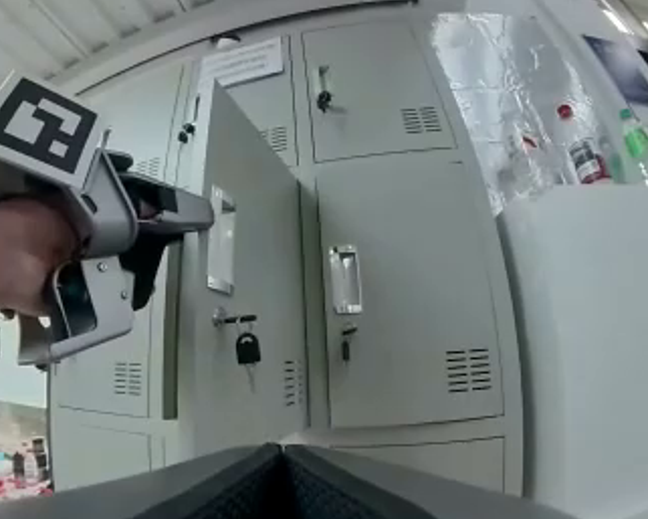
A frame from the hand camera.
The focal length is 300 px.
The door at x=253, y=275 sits 32.6 cm from the camera.
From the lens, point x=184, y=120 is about 64.3 cm away.
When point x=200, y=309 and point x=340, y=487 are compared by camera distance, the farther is point x=200, y=309.
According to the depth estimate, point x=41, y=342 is 14.1 cm from the camera.
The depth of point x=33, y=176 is 11.1 cm.
